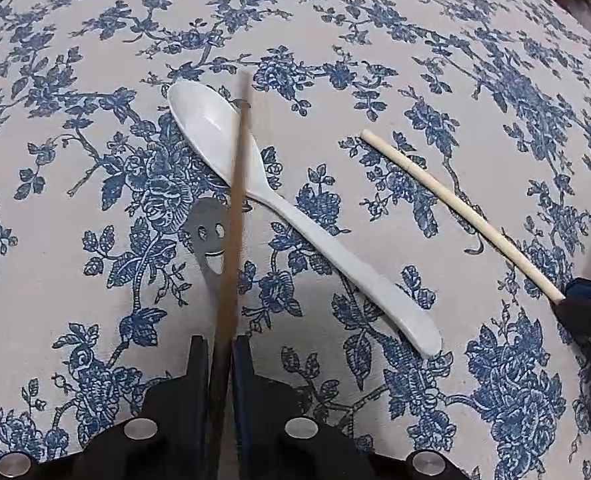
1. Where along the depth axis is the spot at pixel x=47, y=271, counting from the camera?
5.6 inches.
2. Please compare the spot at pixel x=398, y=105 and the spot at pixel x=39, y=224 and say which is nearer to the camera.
The spot at pixel x=39, y=224.
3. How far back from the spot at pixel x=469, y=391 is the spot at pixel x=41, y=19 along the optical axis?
3.9 inches.
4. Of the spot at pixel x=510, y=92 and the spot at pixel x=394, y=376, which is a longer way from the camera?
The spot at pixel x=510, y=92.
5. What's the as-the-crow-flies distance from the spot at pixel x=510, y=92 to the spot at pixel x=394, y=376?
8.0 inches.
